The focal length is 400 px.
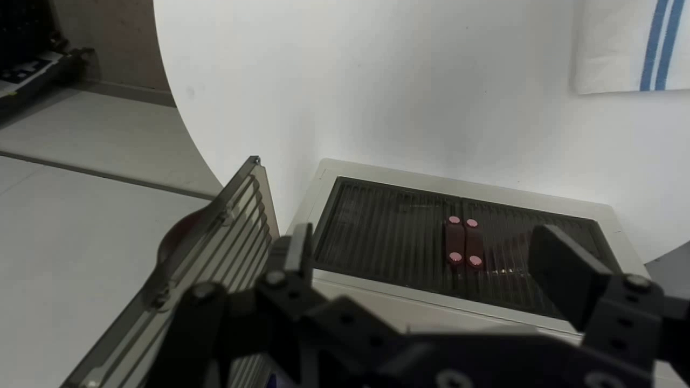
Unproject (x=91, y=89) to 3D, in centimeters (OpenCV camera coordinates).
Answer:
(-108.7, -45.2, 169.0)

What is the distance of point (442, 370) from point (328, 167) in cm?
60.3

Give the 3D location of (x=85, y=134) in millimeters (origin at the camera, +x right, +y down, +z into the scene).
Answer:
(-899, -209, 1369)

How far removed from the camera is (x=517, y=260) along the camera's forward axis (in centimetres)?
52.2

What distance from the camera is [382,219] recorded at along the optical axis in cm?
58.1

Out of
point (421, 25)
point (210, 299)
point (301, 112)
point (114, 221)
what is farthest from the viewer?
point (114, 221)

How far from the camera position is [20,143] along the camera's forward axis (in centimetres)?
133.7

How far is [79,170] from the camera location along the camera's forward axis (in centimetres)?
121.2

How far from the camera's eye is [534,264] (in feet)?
0.520

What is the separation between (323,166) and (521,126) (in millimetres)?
315

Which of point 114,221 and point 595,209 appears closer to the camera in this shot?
point 595,209

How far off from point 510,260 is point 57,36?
2021 millimetres

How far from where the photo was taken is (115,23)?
5.201 ft

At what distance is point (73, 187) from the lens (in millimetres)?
1127

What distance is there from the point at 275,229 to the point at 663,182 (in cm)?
57.0

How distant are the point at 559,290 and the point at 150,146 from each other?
4.561 ft

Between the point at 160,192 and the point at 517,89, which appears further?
the point at 160,192

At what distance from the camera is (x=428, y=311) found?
1.453 feet

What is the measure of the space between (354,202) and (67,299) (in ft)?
2.233

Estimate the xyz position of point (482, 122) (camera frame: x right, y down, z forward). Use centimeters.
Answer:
(20.1, -10.7, 58.6)

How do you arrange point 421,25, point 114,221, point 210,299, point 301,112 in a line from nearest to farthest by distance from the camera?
point 210,299
point 421,25
point 301,112
point 114,221

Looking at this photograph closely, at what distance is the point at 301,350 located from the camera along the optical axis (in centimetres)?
10.0

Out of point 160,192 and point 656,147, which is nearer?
point 656,147
